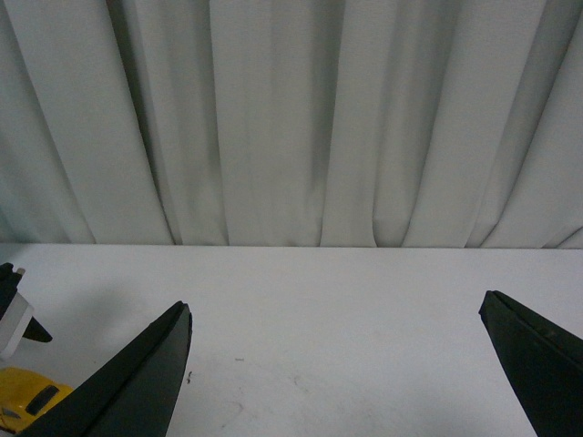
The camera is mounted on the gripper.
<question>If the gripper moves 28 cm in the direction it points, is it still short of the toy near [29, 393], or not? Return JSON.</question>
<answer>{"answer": false}</answer>
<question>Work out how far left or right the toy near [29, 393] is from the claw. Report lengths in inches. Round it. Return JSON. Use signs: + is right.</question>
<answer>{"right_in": -9}</answer>
